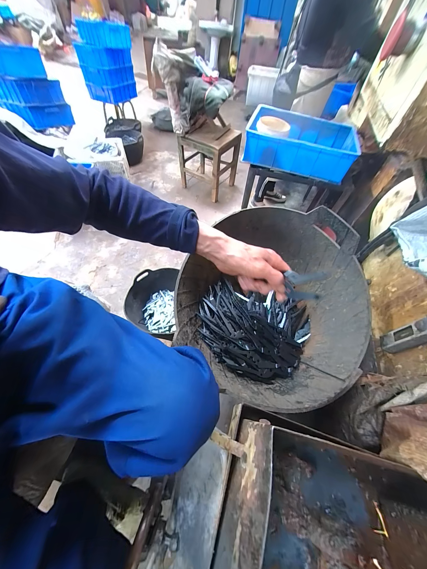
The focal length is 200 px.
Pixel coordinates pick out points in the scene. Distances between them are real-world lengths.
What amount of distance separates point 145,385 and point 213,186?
6.667ft

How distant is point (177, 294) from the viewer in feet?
1.40

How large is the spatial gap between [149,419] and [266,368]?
0.31m

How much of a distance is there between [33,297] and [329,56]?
173.2 centimetres

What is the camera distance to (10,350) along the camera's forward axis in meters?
0.25

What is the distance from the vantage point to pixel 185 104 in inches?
63.37

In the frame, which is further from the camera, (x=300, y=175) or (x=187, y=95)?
(x=187, y=95)

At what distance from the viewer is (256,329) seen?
0.51 metres

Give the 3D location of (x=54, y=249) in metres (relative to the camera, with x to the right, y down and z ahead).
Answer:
(-1.277, -0.277, 1.616)

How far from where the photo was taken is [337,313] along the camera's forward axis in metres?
0.48

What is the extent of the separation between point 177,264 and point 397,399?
137.4 centimetres

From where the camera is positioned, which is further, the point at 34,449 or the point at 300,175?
the point at 300,175

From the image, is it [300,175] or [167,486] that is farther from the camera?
[300,175]

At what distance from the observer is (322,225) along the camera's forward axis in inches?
18.88

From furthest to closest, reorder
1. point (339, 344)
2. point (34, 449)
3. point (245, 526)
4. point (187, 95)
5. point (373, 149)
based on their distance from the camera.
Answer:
point (187, 95) → point (373, 149) → point (339, 344) → point (34, 449) → point (245, 526)

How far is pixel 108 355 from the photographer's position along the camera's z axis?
23.9 centimetres

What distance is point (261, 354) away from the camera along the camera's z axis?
462mm

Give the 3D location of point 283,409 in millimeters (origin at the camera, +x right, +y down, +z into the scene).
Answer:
(121, 214, 346)

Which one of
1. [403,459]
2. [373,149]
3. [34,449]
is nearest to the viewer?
[403,459]

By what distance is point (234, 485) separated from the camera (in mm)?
288

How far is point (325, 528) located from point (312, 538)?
2.2cm

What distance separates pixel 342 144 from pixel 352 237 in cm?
100.5

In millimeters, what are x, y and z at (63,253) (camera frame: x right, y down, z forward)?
(-1177, -244, 1584)
